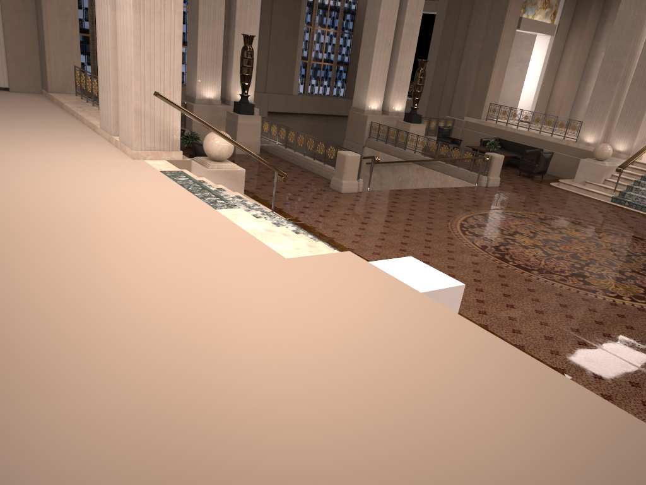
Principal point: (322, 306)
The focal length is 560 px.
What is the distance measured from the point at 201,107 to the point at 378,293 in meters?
11.6

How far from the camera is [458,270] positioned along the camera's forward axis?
8.48m

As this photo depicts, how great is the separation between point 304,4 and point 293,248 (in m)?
20.4

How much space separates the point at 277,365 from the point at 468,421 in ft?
3.98

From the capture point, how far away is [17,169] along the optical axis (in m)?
6.79

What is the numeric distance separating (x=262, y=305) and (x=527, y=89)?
22.2 metres

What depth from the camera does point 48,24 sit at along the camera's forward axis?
11.6m

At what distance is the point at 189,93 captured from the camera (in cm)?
1498

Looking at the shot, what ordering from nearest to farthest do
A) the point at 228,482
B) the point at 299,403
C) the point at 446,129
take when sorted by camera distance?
the point at 228,482 < the point at 299,403 < the point at 446,129

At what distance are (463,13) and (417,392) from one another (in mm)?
20486

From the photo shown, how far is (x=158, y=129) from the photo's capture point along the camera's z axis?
26.5 ft

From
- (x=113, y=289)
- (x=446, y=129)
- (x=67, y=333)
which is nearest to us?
(x=67, y=333)

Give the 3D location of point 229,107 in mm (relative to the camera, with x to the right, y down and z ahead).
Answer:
(-2516, -5367, 15029)

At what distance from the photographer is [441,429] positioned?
3.14 meters

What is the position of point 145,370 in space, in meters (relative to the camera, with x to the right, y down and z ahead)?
(-1.05, 0.38, 3.29)

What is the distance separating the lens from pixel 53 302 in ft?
12.7

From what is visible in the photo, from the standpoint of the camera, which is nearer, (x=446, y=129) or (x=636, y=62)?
(x=636, y=62)

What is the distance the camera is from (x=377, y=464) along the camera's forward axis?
2.81 m

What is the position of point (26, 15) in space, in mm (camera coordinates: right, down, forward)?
(-6343, -6210, 11877)

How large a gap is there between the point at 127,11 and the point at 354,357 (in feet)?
20.5

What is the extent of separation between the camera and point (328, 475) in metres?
2.69

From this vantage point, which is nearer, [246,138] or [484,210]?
[484,210]

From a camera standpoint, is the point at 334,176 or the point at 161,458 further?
the point at 334,176
